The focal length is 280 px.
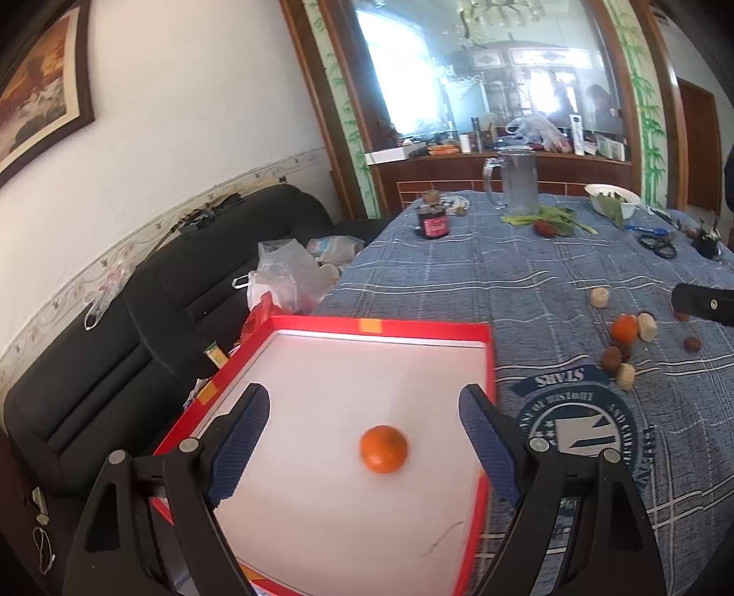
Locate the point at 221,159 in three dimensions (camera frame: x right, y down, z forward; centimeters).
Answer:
(-69.8, -73.8, 111.2)

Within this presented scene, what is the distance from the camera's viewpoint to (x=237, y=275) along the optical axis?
1.02 meters

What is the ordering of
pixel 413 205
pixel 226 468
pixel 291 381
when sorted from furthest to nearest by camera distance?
pixel 413 205, pixel 291 381, pixel 226 468

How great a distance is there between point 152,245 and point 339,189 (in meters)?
1.03

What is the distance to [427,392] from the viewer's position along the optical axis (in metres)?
0.24

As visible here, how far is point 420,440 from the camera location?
0.20 meters

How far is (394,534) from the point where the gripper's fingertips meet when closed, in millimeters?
109

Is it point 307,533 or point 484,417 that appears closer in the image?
point 484,417

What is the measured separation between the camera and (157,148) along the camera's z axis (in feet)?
2.75

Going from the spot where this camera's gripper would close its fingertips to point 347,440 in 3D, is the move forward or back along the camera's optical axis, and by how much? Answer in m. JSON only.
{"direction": "forward", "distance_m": 0.077}

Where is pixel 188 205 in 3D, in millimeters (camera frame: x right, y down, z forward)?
(-791, -471, 1031)

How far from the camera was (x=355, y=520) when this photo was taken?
15.0 cm

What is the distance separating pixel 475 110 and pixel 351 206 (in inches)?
34.53

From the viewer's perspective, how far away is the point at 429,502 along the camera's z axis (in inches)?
6.03

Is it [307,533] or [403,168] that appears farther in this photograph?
[403,168]

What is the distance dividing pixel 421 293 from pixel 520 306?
13.3 centimetres

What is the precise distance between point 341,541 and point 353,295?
313 millimetres

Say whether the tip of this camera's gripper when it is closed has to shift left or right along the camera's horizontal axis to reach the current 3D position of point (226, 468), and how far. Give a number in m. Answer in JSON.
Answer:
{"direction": "left", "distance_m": 0.040}

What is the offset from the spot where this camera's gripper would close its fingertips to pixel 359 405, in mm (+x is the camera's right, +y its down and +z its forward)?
(-4, 47, 107)

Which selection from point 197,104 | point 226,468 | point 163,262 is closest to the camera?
point 226,468

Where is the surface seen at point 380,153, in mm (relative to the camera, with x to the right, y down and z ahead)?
(75, -711, 1142)

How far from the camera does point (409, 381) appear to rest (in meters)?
0.25

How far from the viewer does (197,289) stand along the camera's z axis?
907mm

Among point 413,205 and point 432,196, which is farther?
point 413,205

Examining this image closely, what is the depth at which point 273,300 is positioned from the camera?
2.649 feet

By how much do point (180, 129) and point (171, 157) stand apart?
153 mm

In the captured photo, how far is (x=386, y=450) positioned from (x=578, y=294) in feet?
0.97
